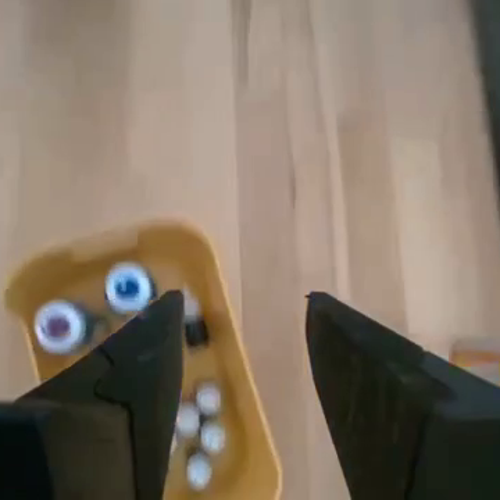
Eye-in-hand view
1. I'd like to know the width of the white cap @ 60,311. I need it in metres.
0.031 m
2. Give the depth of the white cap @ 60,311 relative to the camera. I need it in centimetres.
26.6 cm
